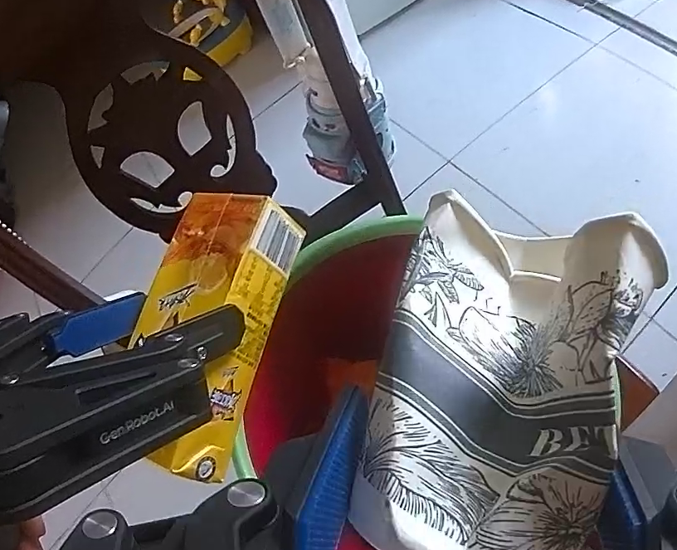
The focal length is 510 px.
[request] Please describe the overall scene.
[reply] The view looks down on a floor of pale tiles, where dark furniture with a carved, openwork panel stands. In the foreground, grippers hold a drink-style carton and a dented cup printed with black plant drawings. A red container with a green rim is positioned beneath them.
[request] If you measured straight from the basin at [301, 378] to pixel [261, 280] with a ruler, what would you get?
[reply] 17.1 cm.
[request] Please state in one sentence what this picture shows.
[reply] Black grippers with blue pads hold a yellow and orange carton and a crushed paper cup over a red container with a green rim.
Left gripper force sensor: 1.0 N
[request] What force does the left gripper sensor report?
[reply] The left gripper sensor reports a force of 1.0 N.
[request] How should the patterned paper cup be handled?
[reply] It should be held with light, steady pressure, as it is already crushed and deforms easily.
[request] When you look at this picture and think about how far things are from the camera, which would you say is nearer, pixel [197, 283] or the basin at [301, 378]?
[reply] Pixel [197, 283].
